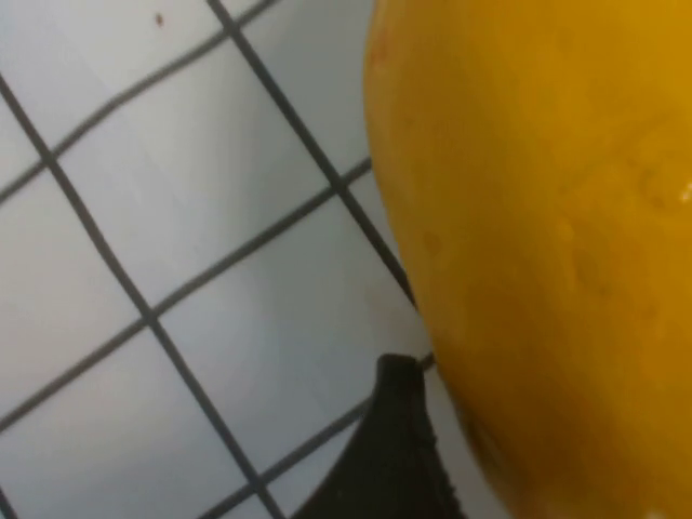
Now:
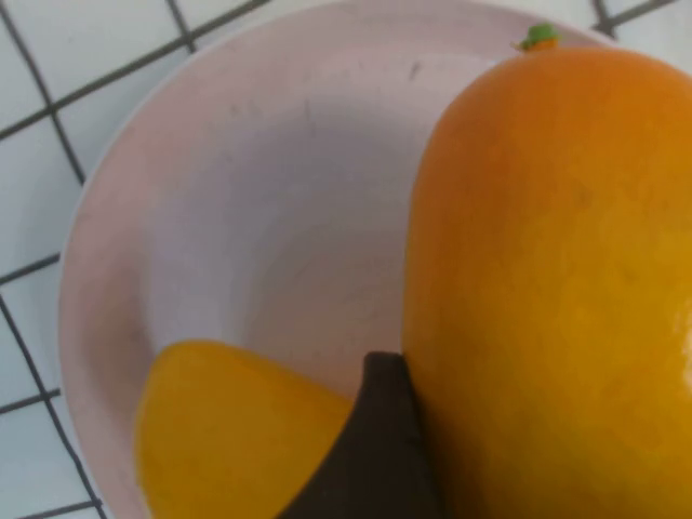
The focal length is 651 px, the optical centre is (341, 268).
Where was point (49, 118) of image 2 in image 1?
out of view
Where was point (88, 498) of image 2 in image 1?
out of view
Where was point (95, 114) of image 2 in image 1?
out of view
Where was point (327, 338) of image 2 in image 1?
out of view
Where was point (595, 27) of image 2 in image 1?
out of view
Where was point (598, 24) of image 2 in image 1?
out of view
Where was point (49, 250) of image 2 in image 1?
out of view
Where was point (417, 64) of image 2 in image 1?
out of view
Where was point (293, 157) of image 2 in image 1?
out of view
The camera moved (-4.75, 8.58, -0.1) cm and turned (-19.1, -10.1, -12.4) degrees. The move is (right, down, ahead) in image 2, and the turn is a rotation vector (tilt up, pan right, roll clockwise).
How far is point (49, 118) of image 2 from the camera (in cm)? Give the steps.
Match in image 1: out of view, so can't triangulate
Estimated depth ~ 20.0 cm
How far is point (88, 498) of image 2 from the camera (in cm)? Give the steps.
Match in image 1: out of view, so can't triangulate
Estimated depth ~ 22.8 cm
